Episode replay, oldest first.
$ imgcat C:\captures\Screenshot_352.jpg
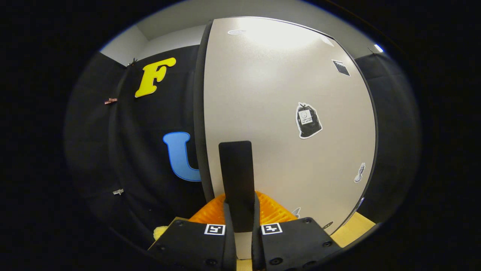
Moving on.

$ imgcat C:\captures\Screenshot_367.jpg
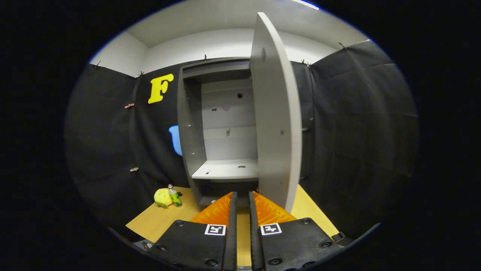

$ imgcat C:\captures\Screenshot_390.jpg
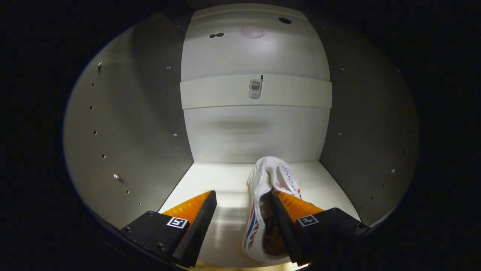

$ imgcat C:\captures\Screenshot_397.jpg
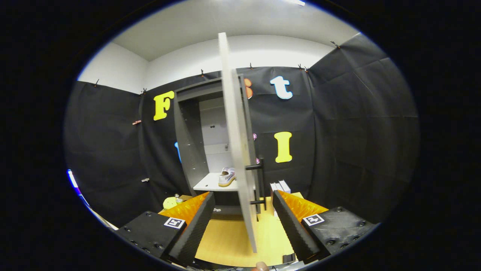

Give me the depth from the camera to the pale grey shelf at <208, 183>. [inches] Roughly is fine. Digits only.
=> 25
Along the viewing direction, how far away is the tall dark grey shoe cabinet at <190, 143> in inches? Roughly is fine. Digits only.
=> 26
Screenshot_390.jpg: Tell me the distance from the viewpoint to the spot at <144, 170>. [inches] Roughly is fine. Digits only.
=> 5
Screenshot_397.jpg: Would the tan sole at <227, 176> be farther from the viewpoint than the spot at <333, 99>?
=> no
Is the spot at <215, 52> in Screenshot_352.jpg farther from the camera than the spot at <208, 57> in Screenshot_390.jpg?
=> no
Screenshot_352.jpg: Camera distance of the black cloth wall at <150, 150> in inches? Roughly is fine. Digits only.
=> 20
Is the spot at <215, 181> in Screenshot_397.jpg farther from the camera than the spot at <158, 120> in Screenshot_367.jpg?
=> no
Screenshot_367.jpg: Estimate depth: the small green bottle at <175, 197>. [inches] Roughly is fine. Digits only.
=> 23
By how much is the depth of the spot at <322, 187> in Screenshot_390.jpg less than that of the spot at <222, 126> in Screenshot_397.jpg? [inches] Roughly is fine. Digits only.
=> 25
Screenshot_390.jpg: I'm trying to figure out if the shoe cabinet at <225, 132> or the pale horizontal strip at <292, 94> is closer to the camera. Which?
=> pale horizontal strip
